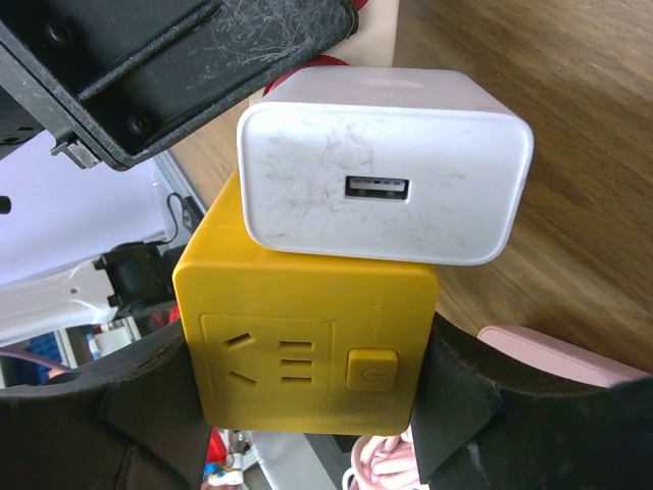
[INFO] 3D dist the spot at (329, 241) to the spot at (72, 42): 96 mm
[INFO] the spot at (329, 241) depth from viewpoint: 82 mm
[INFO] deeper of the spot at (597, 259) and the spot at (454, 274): the spot at (454, 274)
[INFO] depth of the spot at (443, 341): 93 mm
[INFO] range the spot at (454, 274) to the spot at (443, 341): 114 mm
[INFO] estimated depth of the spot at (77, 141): 127 mm
